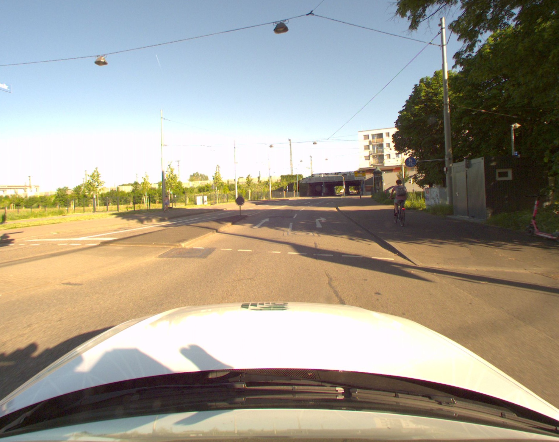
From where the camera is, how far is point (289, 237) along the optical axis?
1027 cm

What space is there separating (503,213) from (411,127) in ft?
76.1

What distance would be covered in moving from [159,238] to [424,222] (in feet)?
35.7

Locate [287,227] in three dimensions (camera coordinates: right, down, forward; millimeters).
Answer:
(309, 262, 13115)

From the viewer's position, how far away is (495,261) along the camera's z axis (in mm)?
6550

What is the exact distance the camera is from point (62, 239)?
40.2ft

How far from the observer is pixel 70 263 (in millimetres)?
6422

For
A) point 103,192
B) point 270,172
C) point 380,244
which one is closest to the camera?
point 380,244

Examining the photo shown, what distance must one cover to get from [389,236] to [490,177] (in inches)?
237

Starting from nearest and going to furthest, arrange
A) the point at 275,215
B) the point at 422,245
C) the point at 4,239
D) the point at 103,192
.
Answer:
1. the point at 422,245
2. the point at 4,239
3. the point at 275,215
4. the point at 103,192

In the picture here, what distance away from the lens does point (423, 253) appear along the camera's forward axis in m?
7.35

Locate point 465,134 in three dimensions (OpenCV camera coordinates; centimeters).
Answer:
(1752, -815, 2793)

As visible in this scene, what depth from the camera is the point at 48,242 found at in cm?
1130

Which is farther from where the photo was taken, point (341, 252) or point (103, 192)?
point (103, 192)

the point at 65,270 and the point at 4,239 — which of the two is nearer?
the point at 65,270

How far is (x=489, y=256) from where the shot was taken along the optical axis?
22.6 feet

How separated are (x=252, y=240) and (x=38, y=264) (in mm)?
5651

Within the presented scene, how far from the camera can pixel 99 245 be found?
9.41m

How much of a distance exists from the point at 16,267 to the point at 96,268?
198cm

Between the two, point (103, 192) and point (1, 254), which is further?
point (103, 192)

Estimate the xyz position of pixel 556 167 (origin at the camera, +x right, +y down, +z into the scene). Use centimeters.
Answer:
(722, -142, 795)

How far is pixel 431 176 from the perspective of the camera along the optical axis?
3165 centimetres

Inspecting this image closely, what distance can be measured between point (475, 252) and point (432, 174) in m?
26.9
